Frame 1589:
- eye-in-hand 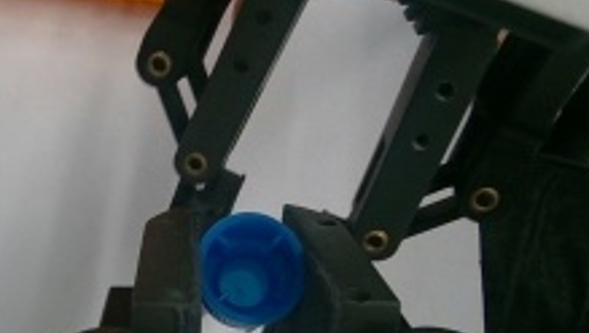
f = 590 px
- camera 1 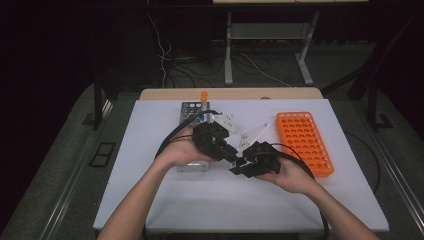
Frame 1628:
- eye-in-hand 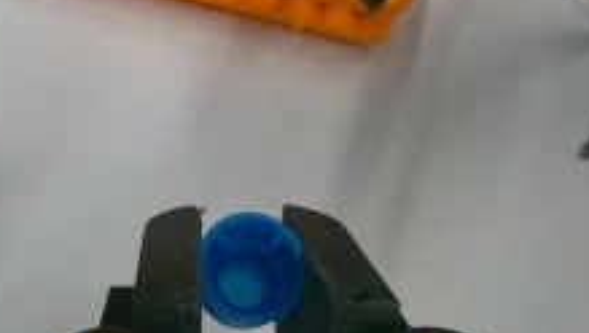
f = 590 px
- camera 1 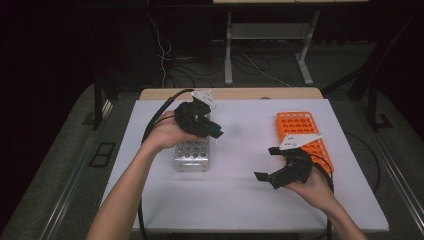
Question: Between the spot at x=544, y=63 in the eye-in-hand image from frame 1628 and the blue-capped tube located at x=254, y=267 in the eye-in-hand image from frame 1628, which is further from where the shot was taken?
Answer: The spot at x=544, y=63 in the eye-in-hand image from frame 1628 is further away.

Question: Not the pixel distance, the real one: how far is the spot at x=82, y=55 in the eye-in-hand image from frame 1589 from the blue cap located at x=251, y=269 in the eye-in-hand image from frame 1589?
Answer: It's about 22.9 centimeters.

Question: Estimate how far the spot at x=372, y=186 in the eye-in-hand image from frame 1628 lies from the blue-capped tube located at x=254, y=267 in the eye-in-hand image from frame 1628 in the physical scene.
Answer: It comes to 23.9 centimeters.

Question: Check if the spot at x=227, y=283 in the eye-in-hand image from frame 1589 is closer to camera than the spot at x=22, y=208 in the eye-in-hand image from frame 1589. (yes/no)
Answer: yes

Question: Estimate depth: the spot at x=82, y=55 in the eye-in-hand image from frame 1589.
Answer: About 28.9 centimeters.

